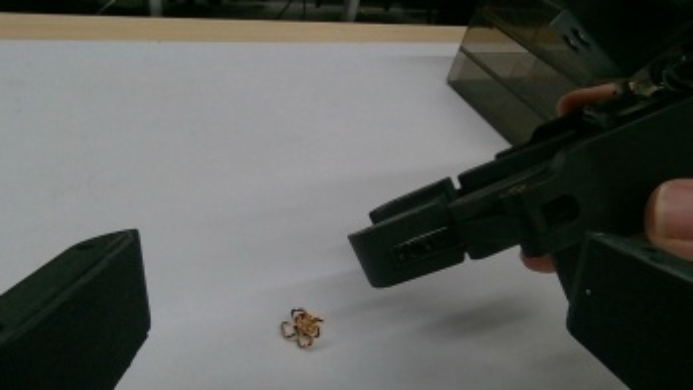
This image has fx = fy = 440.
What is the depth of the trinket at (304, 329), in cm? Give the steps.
Actual span ≈ 1.6 cm
Edges: (288, 320), (317, 337)
Span in pixels = √((317 − 288)² + (337 − 320)²) = 34 px
Depth = focal length × actual span ÷ span in pixels = 440 × 1.6 ÷ 34 = 20.7 cm
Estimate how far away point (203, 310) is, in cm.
20.0
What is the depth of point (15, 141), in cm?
24.6
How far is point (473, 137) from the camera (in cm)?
35.8
